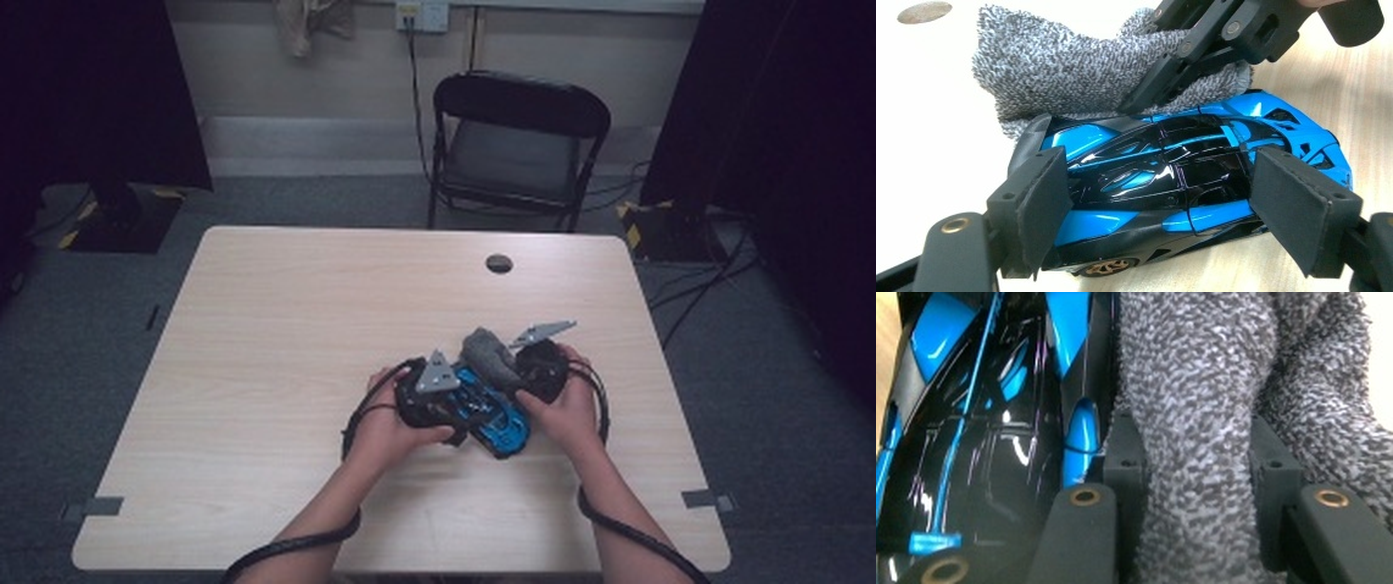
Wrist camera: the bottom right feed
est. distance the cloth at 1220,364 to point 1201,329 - 0.007 meters
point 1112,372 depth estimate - 0.099 meters
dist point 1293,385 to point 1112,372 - 0.046 meters
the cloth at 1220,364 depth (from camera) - 0.065 meters
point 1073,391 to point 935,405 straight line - 0.035 meters
